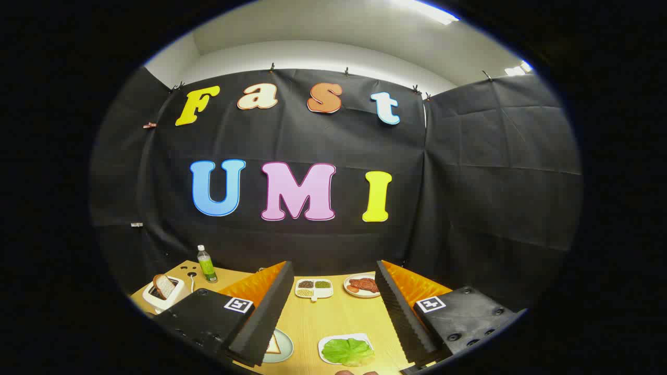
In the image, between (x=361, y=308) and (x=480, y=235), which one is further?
(x=480, y=235)

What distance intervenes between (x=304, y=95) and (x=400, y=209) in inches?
36.07

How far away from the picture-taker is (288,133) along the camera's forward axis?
0.763 meters

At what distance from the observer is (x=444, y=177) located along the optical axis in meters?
0.874

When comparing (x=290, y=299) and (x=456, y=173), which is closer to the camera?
(x=290, y=299)

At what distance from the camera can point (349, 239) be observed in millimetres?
848

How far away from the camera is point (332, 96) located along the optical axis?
0.805 meters

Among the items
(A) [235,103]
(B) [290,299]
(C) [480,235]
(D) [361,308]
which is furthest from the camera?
(A) [235,103]

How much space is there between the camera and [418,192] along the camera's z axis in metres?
0.962

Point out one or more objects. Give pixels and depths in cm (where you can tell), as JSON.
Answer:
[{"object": "bottle", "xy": [207, 264], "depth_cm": 50.5}, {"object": "white tray", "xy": [324, 347]}, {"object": "toaster", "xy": [164, 294]}, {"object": "table", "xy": [333, 317], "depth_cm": 42.3}]

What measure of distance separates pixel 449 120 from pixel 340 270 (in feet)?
4.055

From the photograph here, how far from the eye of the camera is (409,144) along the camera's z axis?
0.938 metres

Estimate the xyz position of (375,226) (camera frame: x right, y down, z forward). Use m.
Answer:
(0.202, 0.195, 0.887)

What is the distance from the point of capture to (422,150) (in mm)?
968

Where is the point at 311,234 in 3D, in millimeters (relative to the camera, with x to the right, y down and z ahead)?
(-128, 223, 802)

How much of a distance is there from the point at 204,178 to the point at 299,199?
0.529 metres

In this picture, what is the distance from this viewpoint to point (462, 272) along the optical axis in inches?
25.39

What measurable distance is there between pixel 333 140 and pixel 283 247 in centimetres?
65.6
